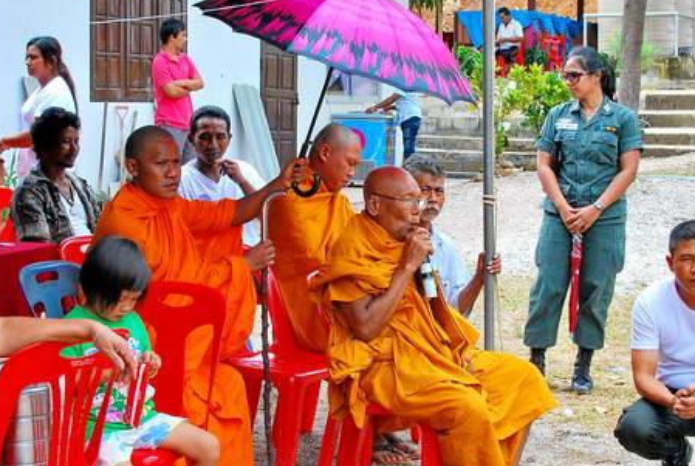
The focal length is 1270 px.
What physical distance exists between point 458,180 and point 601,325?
8.93 meters

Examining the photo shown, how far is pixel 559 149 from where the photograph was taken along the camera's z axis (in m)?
6.55

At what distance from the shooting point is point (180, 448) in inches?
150

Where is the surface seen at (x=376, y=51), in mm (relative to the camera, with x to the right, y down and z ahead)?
(104, -638, 4473)

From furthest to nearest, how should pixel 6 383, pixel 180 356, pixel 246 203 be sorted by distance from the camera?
pixel 246 203 → pixel 180 356 → pixel 6 383

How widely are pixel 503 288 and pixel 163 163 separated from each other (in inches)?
194

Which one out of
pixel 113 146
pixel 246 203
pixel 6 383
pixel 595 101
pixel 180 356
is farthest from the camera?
pixel 113 146

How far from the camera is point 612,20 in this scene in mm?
17785

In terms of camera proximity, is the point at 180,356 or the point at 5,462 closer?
the point at 5,462

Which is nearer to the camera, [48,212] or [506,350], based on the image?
[48,212]

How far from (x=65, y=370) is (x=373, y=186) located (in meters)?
1.52

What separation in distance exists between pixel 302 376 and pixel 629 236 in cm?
691

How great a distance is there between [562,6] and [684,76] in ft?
45.0

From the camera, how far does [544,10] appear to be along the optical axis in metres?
30.3

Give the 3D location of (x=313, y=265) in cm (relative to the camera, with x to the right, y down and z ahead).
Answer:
(-13, 13, 505)

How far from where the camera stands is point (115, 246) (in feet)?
12.2

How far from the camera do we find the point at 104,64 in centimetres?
1209

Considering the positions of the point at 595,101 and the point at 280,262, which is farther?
the point at 595,101

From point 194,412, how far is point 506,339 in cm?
373

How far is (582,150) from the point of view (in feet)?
21.1

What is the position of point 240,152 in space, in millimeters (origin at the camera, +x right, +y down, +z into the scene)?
(-1180, -891, 14098)

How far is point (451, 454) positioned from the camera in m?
4.23

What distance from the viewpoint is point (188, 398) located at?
4.26m
